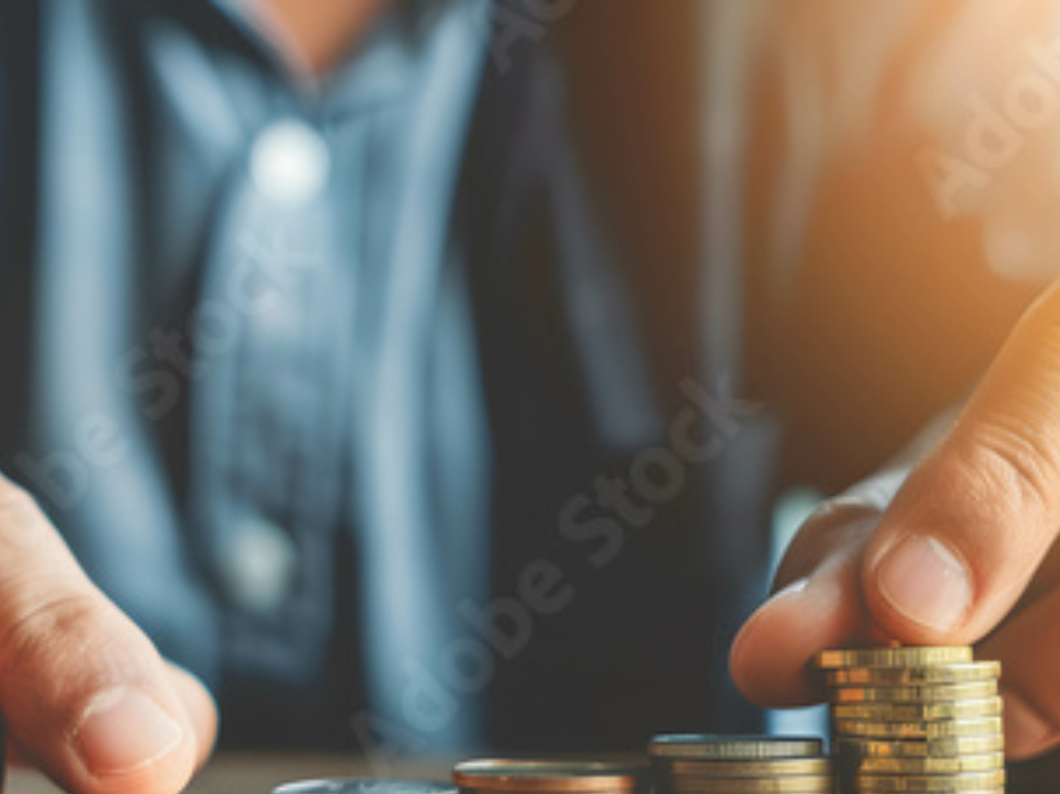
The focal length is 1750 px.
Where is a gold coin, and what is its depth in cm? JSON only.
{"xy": [547, 778], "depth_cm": 20.1}
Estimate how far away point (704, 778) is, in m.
0.200
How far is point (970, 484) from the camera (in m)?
0.207
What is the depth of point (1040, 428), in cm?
21.1
